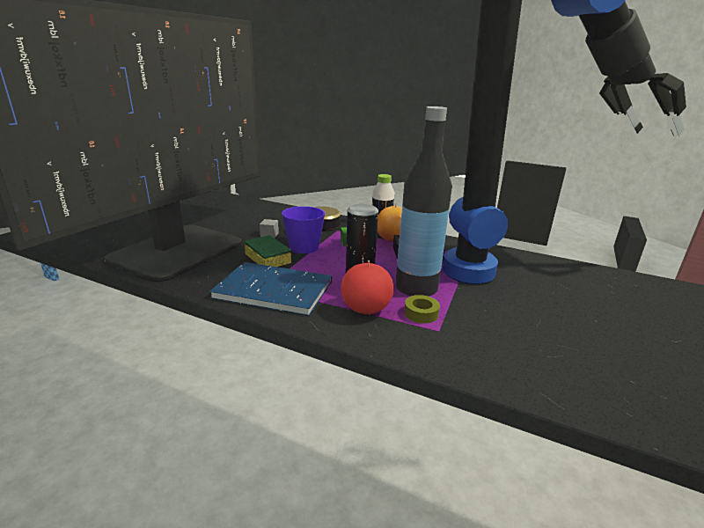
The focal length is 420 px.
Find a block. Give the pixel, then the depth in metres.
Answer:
(268, 228), 0.928 metres

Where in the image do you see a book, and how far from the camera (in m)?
(273, 288), 0.709 m

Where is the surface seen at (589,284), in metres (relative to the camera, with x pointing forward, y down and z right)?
(0.787, 0.038, 0.439)

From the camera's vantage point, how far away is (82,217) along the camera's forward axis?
671 mm

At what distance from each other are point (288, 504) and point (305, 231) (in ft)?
3.14

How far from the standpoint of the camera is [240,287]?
70.8cm

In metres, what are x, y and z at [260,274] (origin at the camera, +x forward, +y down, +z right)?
(0.753, 0.018, -0.162)

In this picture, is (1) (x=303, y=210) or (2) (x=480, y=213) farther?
(1) (x=303, y=210)

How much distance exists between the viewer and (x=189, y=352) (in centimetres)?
198.6

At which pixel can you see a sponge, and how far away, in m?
(267, 252), 0.799 m

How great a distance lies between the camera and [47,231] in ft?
2.07

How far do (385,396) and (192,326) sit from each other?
3.493 feet

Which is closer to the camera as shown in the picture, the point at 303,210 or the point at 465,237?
the point at 465,237

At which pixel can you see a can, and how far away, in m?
[361, 235], 0.716 m

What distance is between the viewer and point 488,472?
1.46m

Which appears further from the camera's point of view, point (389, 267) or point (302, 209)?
point (302, 209)

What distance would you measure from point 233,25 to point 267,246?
44.7 cm

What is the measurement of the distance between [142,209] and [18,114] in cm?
23.2

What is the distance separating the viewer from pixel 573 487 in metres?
1.42

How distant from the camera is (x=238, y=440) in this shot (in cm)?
154.3

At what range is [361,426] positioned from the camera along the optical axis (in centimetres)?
162.0
